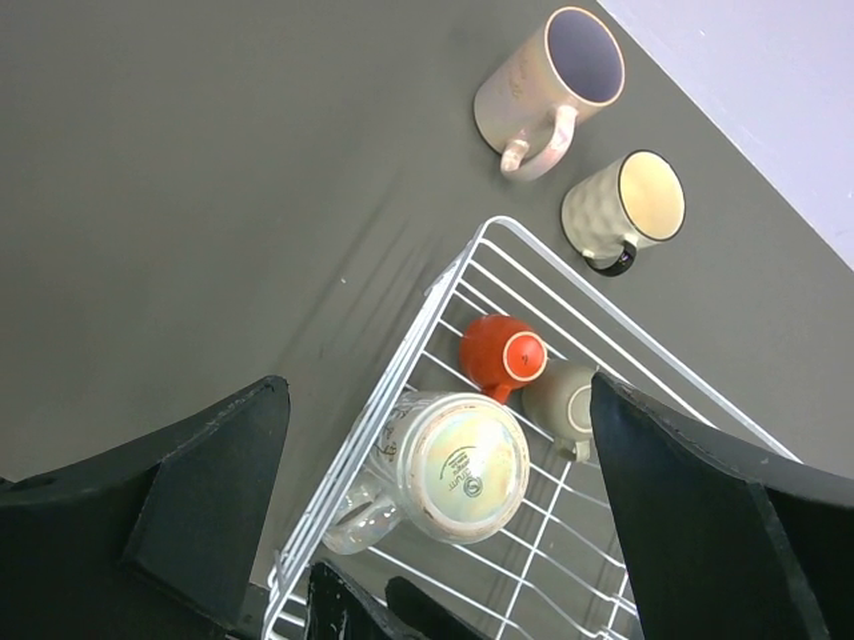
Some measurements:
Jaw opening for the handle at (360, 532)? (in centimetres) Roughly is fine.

3 centimetres

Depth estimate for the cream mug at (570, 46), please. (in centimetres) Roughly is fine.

45 centimetres

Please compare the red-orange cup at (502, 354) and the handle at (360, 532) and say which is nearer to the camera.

The handle

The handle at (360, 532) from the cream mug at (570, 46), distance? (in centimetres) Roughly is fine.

42 centimetres

